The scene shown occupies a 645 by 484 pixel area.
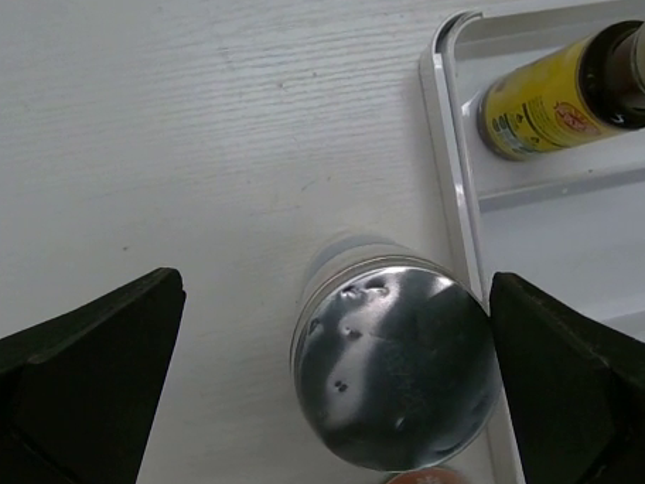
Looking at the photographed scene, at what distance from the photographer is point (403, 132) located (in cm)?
29.1

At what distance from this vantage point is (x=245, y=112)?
0.290 metres

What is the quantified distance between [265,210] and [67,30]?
5.39 inches

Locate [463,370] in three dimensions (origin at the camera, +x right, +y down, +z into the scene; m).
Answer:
(0.037, 0.033, 0.143)

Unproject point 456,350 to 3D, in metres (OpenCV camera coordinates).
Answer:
(0.035, 0.028, 0.143)

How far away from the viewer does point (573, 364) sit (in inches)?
3.58

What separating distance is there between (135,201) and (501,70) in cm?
20.3

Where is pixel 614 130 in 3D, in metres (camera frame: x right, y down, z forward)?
(0.105, -0.040, 0.191)

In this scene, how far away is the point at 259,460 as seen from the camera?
29.9 cm

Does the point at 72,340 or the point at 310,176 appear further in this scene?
the point at 310,176

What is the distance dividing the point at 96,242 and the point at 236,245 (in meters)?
0.072

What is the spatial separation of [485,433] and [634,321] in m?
0.101

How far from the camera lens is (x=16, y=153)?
29.0 cm

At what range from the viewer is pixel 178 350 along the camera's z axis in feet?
0.971

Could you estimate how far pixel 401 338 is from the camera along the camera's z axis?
0.141 meters

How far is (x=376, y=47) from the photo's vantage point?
28.8 cm

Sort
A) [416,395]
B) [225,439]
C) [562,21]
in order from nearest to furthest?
[416,395]
[562,21]
[225,439]

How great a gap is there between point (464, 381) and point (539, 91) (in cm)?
13.0

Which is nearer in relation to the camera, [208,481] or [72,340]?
[72,340]

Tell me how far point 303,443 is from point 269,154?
0.154 meters

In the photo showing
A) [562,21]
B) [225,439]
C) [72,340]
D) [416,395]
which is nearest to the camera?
[72,340]

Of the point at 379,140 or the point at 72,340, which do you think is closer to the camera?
the point at 72,340

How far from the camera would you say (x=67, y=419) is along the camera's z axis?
9.6 cm
